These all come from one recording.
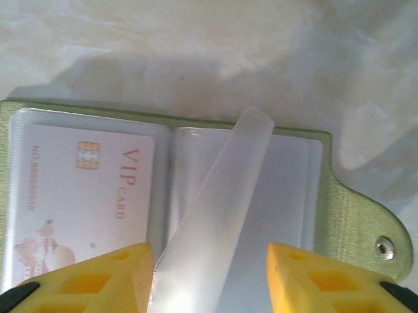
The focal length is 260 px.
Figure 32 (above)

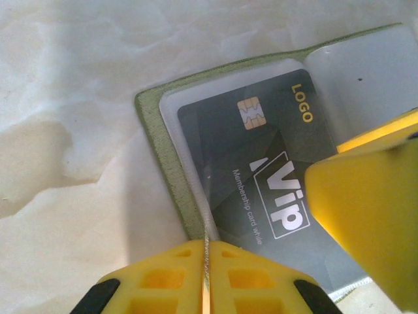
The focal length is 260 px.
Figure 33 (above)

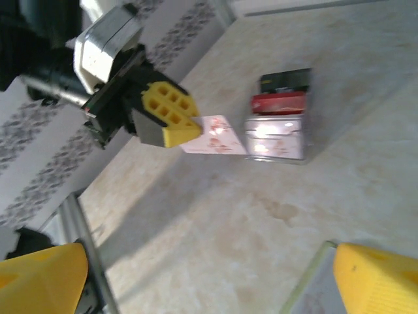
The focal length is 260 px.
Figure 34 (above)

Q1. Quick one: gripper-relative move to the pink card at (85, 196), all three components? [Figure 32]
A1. To get to the pink card at (85, 196): 53 mm left, 11 mm up and 23 mm forward.

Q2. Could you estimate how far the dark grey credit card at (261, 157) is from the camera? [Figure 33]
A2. Roughly 99 mm.

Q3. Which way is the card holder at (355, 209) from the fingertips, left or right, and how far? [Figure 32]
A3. It comes to 75 mm right.

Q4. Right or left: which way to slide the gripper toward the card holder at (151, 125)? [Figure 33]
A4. Left, that's it.

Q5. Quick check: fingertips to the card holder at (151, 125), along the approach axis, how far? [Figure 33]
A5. I'd say 24 mm.

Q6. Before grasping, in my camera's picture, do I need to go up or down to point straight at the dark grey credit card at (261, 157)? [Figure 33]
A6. Shift up, then it points at the dark grey credit card at (261, 157).

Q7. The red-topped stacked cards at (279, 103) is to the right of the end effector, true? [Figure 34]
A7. Yes.

